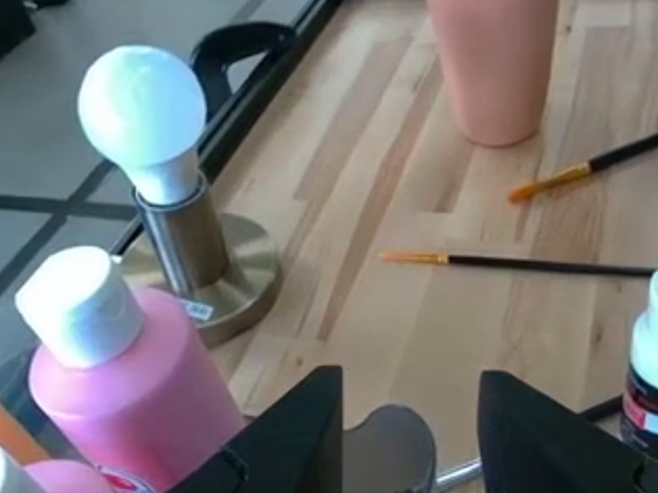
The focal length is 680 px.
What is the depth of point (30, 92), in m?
2.818
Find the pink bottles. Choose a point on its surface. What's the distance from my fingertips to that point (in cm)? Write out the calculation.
Where the fingertips would meet: pixel (415, 412), depth ≈ 11.0 cm
Pink bottles: pixel (109, 383), depth ≈ 19.2 cm
Forward = object depth - fingertip depth = 19.2 - 11.0 = 8.2 cm
Right of the fingertips ≈ -7.9 cm
Down from the fingertips ≈ 0.6 cm
Distance = sqrt(forward^2 + right^2 + down^2) = sqrt(8.2^2 + (-7.9)^2 + 0.6^2) = 11.4 cm
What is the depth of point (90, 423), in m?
0.193
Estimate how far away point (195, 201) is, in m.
0.354
